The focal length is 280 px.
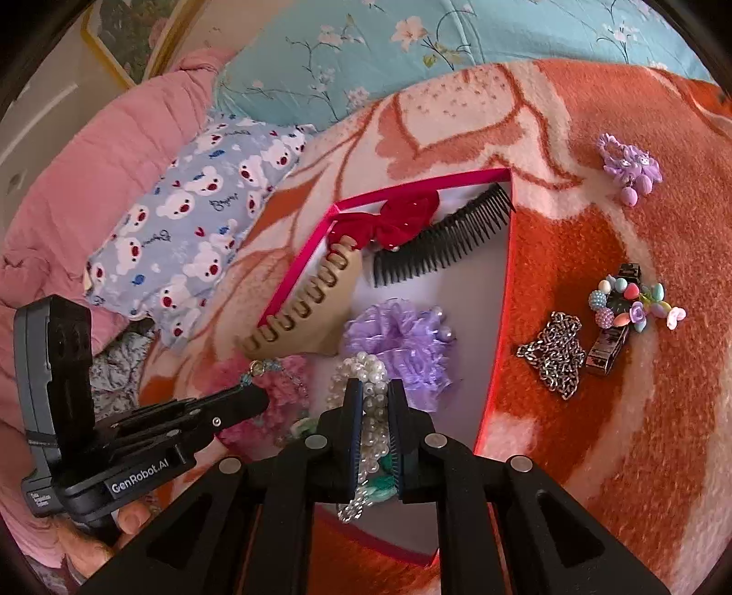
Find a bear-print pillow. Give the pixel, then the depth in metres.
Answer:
[192, 220], 0.409 metres

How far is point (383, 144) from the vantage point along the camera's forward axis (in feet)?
1.287

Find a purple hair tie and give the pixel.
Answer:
[632, 165]

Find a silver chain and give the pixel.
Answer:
[554,357]

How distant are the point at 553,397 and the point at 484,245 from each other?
12.0cm

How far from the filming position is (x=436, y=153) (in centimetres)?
32.0

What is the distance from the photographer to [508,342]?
168mm

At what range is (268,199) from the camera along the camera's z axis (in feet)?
1.801

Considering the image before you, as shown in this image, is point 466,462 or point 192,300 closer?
point 466,462

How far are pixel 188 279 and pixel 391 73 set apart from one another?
521 millimetres

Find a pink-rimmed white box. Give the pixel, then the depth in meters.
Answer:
(302, 261), 0.296 meters

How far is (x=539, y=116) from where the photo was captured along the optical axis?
25.6 centimetres

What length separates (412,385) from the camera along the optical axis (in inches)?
5.55

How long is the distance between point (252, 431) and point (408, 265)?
0.186 meters

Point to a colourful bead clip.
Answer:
(627, 307)

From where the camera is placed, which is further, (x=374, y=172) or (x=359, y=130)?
(x=359, y=130)

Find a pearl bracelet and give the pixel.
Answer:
[362,371]

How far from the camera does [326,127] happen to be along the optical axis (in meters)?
0.527

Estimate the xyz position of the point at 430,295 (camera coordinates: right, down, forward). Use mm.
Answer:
(44, -13, 209)

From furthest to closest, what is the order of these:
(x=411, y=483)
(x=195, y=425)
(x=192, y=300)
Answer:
(x=192, y=300), (x=195, y=425), (x=411, y=483)

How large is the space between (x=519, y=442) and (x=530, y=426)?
11 mm

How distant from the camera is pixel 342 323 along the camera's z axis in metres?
0.229

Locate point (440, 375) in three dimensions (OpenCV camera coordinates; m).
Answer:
(0.037, 0.034, 0.147)
